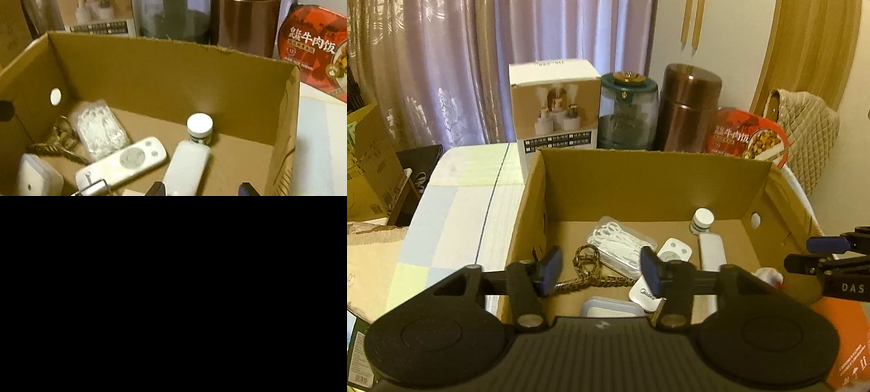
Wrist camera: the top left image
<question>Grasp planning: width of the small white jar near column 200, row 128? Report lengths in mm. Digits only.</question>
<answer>31</answer>
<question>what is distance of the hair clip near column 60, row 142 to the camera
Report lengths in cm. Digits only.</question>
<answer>33</answer>
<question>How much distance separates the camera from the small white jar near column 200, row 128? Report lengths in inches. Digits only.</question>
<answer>12</answer>
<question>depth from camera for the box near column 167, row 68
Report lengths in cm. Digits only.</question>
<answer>29</answer>
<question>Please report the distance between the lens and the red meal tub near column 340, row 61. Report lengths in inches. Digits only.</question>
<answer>14</answer>
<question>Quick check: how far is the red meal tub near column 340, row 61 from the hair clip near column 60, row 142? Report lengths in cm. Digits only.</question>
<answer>43</answer>
